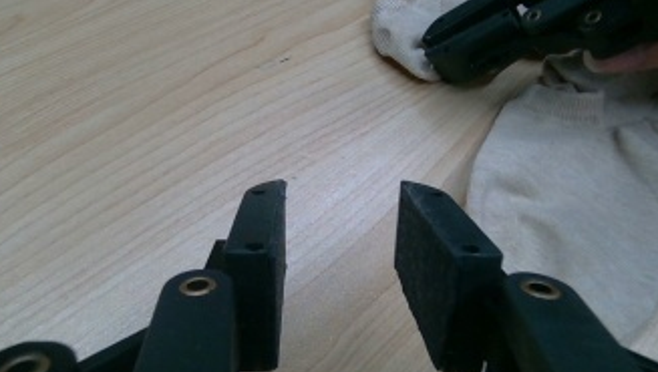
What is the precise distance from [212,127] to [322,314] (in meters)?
0.10

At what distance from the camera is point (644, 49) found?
0.18m

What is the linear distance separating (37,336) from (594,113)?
0.25 metres

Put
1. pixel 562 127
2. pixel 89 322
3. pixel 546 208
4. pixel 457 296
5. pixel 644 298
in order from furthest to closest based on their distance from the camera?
1. pixel 562 127
2. pixel 546 208
3. pixel 644 298
4. pixel 89 322
5. pixel 457 296

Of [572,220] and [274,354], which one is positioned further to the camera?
[572,220]

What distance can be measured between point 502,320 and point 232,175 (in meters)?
0.13

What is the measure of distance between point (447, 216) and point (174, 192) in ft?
0.38

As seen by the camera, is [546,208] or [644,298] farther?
[546,208]

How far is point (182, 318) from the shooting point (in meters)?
0.06

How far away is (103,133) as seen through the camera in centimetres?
18.0

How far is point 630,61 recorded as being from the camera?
181mm

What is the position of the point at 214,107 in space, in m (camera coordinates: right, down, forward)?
(-0.052, -0.036, 0.196)

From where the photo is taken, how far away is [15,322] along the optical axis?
13.1 centimetres

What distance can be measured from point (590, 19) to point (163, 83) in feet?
0.58

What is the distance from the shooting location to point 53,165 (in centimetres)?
16.7

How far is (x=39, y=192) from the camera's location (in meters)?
0.16

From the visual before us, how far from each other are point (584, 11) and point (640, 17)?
0.02m

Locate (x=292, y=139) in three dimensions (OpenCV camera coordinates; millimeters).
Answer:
(-16, -20, 189)

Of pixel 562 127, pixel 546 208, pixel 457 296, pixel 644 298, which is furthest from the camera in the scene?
pixel 562 127

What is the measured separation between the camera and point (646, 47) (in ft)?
0.57

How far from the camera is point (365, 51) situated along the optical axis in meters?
0.23

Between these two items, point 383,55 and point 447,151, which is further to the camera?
point 383,55

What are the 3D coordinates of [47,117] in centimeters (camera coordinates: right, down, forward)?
(-12.3, -3.0, 18.1)
